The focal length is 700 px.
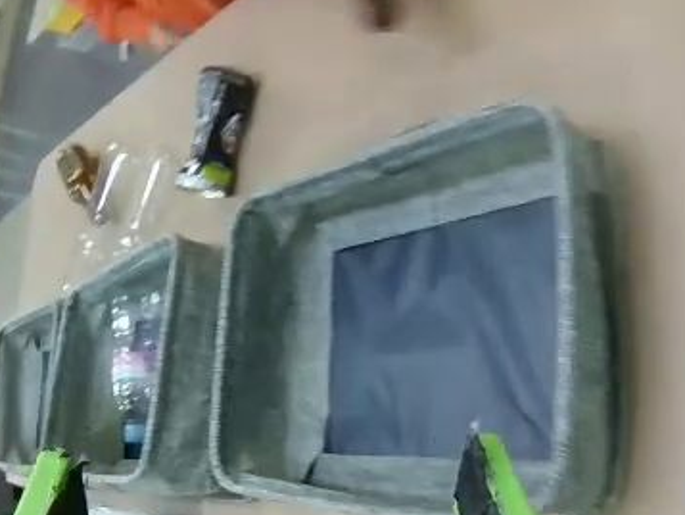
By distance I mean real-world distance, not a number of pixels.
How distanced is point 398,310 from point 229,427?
153 millimetres

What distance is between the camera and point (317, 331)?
21.78 inches

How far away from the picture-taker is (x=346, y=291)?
544 millimetres

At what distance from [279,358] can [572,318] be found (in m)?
0.287

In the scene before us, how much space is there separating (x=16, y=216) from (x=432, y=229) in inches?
157.64

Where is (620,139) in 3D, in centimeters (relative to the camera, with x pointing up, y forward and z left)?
(7.2, 40.2, -17.2)

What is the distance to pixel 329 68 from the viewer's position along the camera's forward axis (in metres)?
0.625

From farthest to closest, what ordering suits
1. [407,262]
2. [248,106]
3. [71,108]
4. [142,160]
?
[71,108] > [142,160] > [248,106] > [407,262]

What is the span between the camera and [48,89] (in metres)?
3.947

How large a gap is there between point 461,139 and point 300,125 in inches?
10.43

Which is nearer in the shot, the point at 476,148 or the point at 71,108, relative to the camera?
the point at 476,148

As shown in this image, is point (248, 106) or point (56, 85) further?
point (56, 85)

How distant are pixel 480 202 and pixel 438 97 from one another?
0.339 feet

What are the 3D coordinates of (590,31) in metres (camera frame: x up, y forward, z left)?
(0.147, 0.426, -0.166)

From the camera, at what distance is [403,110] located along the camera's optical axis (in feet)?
1.786

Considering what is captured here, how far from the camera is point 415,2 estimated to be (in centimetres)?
55.4

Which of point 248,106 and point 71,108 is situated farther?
point 71,108

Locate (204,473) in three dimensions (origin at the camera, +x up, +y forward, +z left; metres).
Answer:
(-0.179, 0.549, 0.112)

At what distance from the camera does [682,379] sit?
1.137 feet

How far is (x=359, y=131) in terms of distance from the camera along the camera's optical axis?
22.80 inches

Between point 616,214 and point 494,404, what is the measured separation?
0.139 m

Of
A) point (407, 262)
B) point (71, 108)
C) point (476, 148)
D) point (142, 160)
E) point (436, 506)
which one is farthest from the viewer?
point (71, 108)

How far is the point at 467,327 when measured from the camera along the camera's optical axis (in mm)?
454
